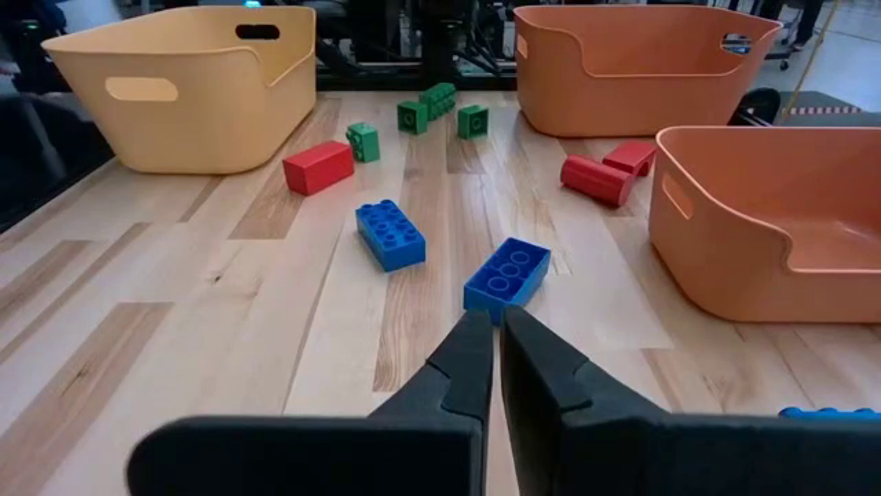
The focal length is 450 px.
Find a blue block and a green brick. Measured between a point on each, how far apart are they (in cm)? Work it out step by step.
Blue block: pixel (503, 284), depth ≈ 28.1 cm
Green brick: pixel (362, 137), depth ≈ 45.6 cm
Gap in the image plane ≈ 18.3 cm
Depth gap = 45.6 − 28.1 = 17.5 cm
Distance = √(gap in the image plane² + depth gap²) = √(18.3² + 17.5²) = 25.3 cm
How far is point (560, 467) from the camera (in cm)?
6.0
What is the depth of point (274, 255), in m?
0.339
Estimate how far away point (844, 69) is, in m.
3.808
